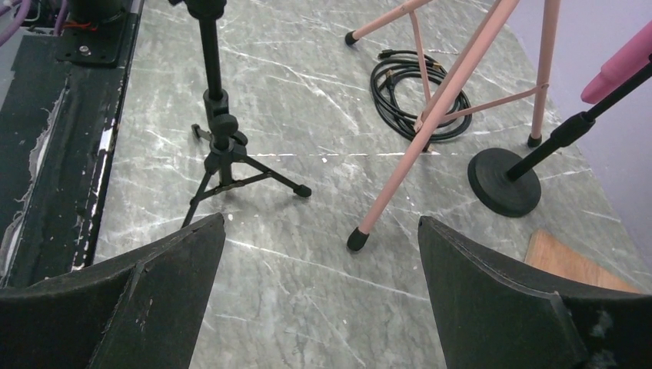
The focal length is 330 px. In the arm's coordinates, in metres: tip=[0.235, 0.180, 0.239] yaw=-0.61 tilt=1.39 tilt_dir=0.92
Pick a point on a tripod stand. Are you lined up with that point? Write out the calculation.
Tripod stand: pixel (234, 155)
Spot straight below the gripper: (281, 308)
Offset right in the picture: about -0.062 m
Offset up in the picture: about 0.129 m
Picture right, in the arm's axes = (cos(yaw), sin(yaw)) = (cos(-0.61), sin(-0.61)) = (0.820, -0.573)
Picture up, in the arm's axes = (-sin(yaw), cos(yaw)) = (0.573, 0.820)
Move = offset right * picture right + offset up * picture up = -0.062 * (0.820, -0.573) + 0.129 * (0.573, 0.820) = (0.023, 0.141) m
New position = tip + move = (0.235, 0.180) + (0.023, 0.141) = (0.258, 0.321) m
Distance to move = sqrt(0.023^2 + 0.141^2) = 0.143 m
Lined up (within 0.02 m)? 0.143 >= 0.02, so no
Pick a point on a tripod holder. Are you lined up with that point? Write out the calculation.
Tripod holder: pixel (503, 180)
Spot straight below the gripper: (281, 308)
Offset right in the picture: about 0.300 m
Offset up in the picture: about 0.179 m
Picture right, in the arm's axes = (cos(yaw), sin(yaw)) = (cos(-0.61), sin(-0.61)) = (0.820, -0.573)
Picture up, in the arm's axes = (-sin(yaw), cos(yaw)) = (0.573, 0.820)
Move = offset right * picture right + offset up * picture up = 0.300 * (0.820, -0.573) + 0.179 * (0.573, 0.820) = (0.349, -0.025) m
New position = tip + move = (0.235, 0.180) + (0.349, -0.025) = (0.584, 0.155) m
Distance to move = sqrt(0.349^2 + (-0.025)^2) = 0.350 m
Lined up (within 0.02 m)? 0.350 >= 0.02, so no
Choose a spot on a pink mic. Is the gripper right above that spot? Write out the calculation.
Pink mic: pixel (628, 61)
Spot straight below the gripper: (281, 308)
Offset right in the picture: about 0.312 m
Offset up in the picture: about 0.211 m
Picture right, in the arm's axes = (cos(yaw), sin(yaw)) = (cos(-0.61), sin(-0.61)) = (0.820, -0.573)
Picture up, in the arm's axes = (-sin(yaw), cos(yaw)) = (0.573, 0.820)
Move = offset right * picture right + offset up * picture up = 0.312 * (0.820, -0.573) + 0.211 * (0.573, 0.820) = (0.377, -0.006) m
New position = tip + move = (0.235, 0.180) + (0.377, -0.006) = (0.612, 0.174) m
Distance to move = sqrt(0.377^2 + (-0.006)^2) = 0.377 m
Lined up (within 0.02 m)? 0.377 >= 0.02, so no
